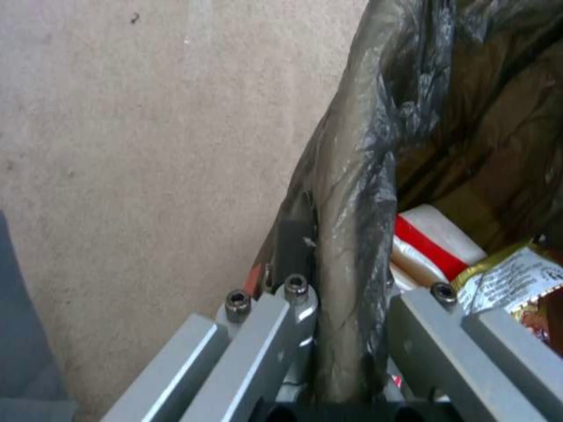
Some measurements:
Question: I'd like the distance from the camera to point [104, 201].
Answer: Maybe 397 millimetres.

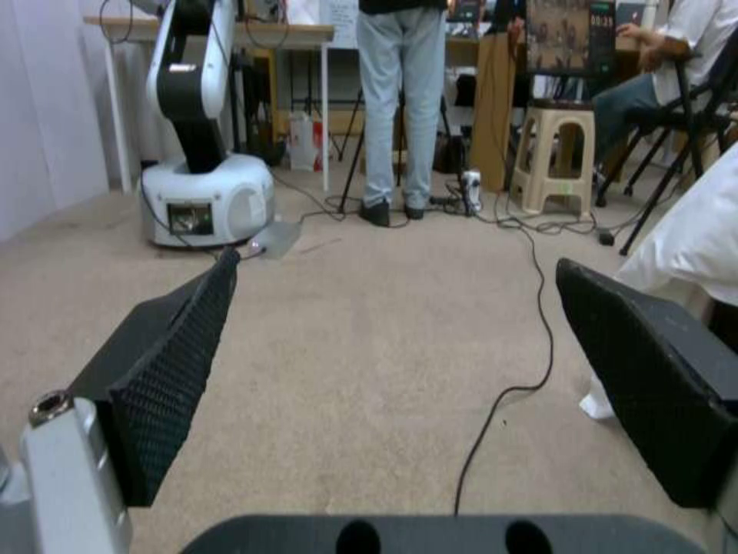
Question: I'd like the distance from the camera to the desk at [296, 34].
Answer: Maybe 2150 millimetres.

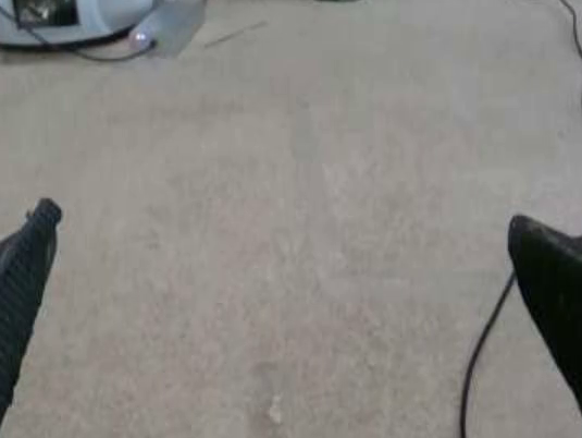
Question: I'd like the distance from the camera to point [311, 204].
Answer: Maybe 937 millimetres.

